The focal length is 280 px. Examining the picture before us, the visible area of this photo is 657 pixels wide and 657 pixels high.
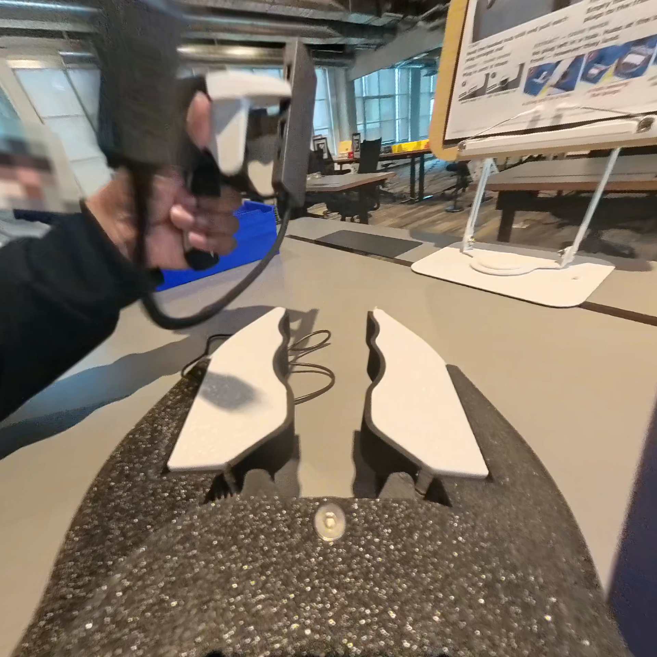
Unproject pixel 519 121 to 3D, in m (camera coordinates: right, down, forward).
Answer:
(0.250, -0.271, 0.362)

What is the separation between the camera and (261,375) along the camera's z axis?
0.085m

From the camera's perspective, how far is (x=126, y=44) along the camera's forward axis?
0.129 meters

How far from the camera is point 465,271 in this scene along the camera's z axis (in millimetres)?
414

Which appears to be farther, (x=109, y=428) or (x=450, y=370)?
(x=109, y=428)

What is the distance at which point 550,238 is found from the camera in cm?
253.3

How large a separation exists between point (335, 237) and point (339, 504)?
0.682m

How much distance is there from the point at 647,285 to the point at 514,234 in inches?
117.96

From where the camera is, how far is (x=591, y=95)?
0.308m

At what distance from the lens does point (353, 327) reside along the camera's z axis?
0.338 meters

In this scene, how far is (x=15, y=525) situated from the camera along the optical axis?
0.192m

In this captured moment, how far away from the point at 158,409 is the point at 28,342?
0.233 meters

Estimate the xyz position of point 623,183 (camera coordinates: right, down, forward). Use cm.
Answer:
(114.0, -56.0, 106.6)

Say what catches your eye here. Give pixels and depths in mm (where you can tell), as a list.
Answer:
- blue bin (256, 231): 581 mm
- table (462, 355): 269 mm
- thin black cable (333, 376)
- white stand (515, 281): 369 mm

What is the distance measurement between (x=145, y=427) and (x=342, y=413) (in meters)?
0.180

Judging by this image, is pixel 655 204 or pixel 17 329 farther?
pixel 655 204

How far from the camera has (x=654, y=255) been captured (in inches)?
79.27

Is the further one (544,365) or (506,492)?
(544,365)
